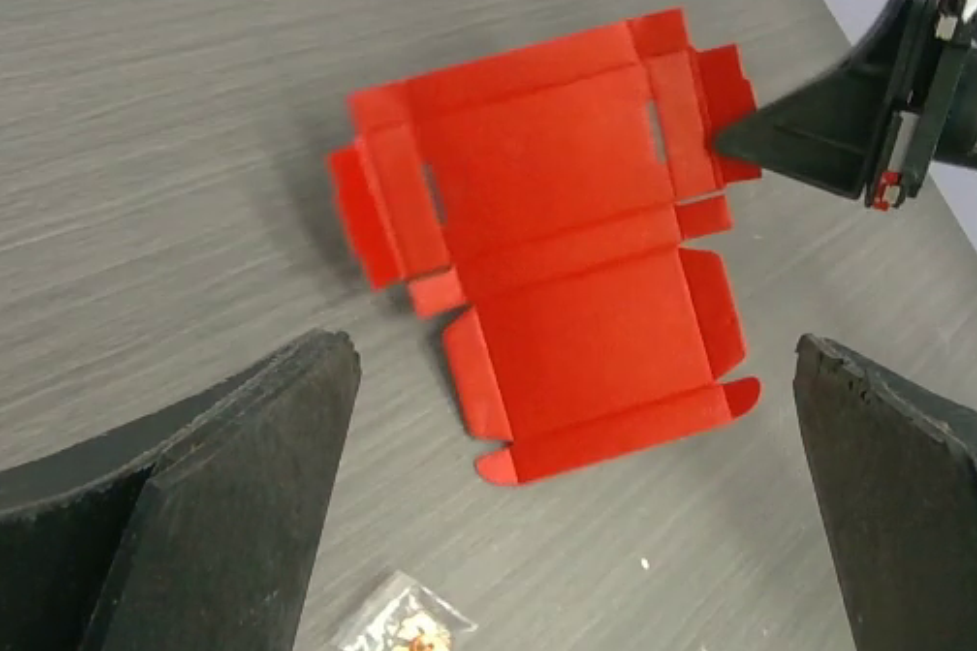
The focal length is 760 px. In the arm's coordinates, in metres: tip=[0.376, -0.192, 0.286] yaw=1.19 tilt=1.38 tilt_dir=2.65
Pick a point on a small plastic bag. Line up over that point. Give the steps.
Small plastic bag: at (404, 632)
Going straight down, the gripper lands at: (296, 518)
Error right in the picture: about 0.058 m
Error up in the picture: about -0.049 m
Picture right, in the arm's axes = (cos(yaw), sin(yaw)) = (cos(1.19), sin(1.19)) = (0.372, 0.928)
Picture up, in the arm's axes = (-sin(yaw), cos(yaw)) = (-0.928, 0.372)
Move = error right * picture right + error up * picture up = 0.058 * (0.372, 0.928) + (-0.049) * (-0.928, 0.372) = (0.067, 0.036) m
Target = tip + move = (0.376, -0.192) + (0.067, 0.036) = (0.443, -0.156) m
Distance to move = sqrt(0.067^2 + 0.036^2) = 0.076 m
Lined up to begin with (within 0.02 m)? 0.076 >= 0.02, so no
